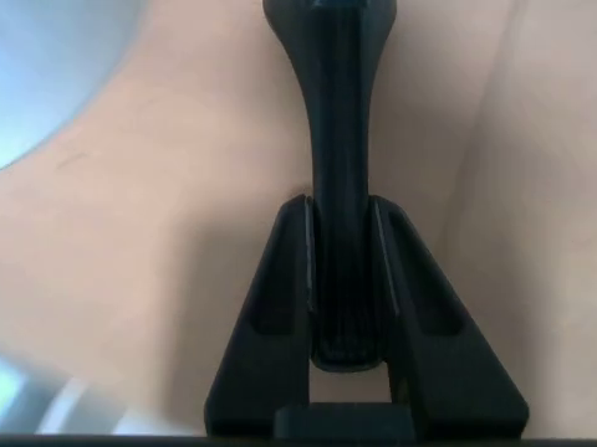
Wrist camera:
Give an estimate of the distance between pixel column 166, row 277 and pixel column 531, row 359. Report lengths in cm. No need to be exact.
12 cm
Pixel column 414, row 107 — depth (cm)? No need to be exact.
16 cm
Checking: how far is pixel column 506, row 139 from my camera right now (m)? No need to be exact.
0.16 m
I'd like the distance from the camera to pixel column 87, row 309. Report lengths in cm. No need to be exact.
14 cm
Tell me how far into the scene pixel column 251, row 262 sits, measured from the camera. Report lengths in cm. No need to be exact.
14 cm
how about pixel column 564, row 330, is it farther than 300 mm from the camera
No
